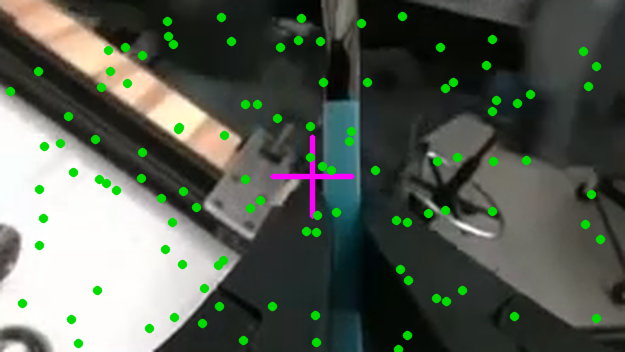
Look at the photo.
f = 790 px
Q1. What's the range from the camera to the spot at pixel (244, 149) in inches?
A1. About 30.1 inches.

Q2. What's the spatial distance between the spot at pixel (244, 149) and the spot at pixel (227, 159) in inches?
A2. About 0.7 inches.

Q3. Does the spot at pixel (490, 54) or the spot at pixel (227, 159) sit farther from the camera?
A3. The spot at pixel (227, 159).

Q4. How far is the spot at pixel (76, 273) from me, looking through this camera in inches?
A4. About 20.9 inches.

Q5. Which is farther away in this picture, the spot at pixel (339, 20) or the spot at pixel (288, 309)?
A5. The spot at pixel (339, 20).

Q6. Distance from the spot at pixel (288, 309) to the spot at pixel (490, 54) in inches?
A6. About 5.2 inches.

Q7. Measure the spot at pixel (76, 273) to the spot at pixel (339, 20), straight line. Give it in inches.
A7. About 18.0 inches.

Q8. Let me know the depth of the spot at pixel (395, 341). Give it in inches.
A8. About 3.2 inches.

